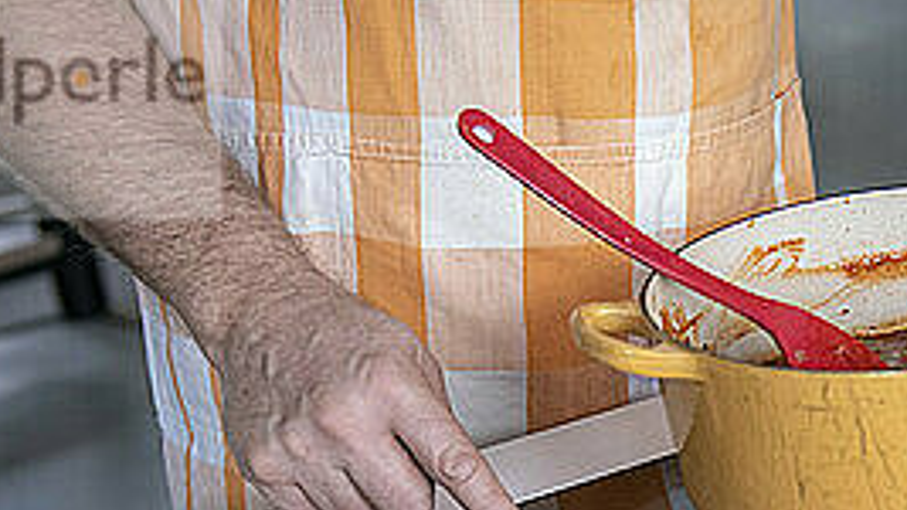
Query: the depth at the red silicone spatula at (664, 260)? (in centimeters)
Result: Somewhere near 134.7 cm.
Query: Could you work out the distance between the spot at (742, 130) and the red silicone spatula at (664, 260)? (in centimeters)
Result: Just about 38.8 cm.
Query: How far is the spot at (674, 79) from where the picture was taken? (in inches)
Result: 64.9 in or so.
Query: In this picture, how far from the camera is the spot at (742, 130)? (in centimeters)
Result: Roughly 171.3 cm from the viewpoint.
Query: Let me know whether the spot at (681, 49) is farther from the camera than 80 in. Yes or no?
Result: No
